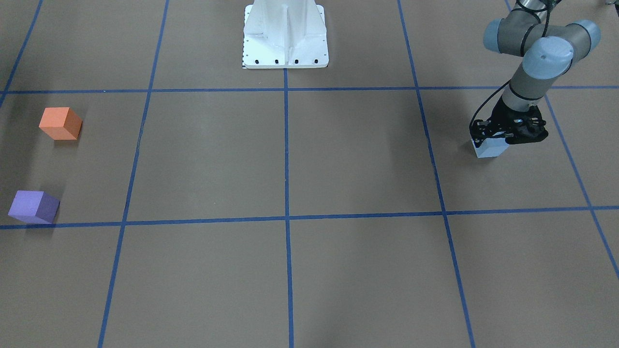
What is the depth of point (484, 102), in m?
1.014
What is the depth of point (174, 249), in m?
0.787
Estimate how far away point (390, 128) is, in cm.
96.4
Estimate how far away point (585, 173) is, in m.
0.926
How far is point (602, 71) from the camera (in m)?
1.086
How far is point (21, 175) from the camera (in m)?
0.847
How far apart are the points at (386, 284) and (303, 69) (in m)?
0.661
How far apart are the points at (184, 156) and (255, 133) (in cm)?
19.9
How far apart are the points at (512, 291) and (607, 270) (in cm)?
25.5
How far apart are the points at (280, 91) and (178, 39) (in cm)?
38.3
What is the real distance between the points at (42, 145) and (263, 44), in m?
0.675
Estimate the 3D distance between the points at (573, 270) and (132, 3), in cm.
150.9
